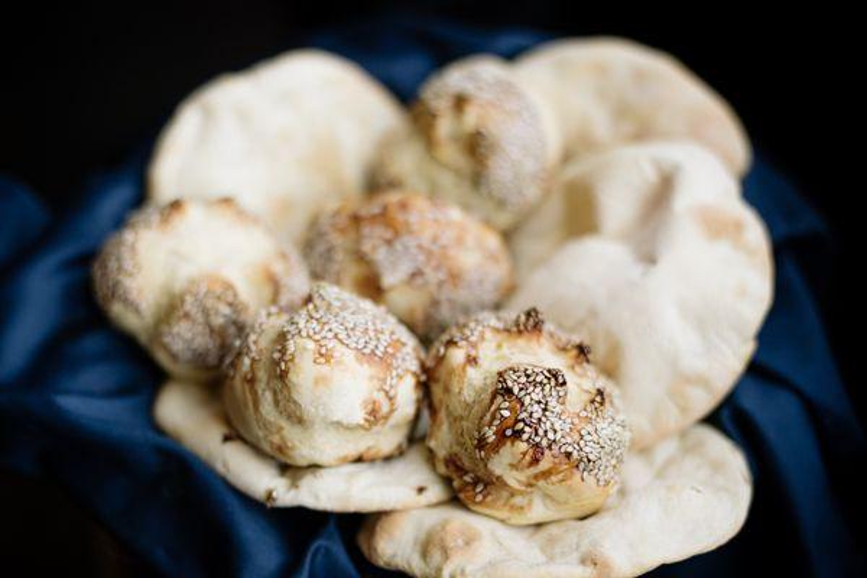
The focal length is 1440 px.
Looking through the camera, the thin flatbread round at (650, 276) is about 612 mm away.
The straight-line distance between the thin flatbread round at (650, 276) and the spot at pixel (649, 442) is 70 mm.
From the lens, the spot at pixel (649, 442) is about 606 mm away.
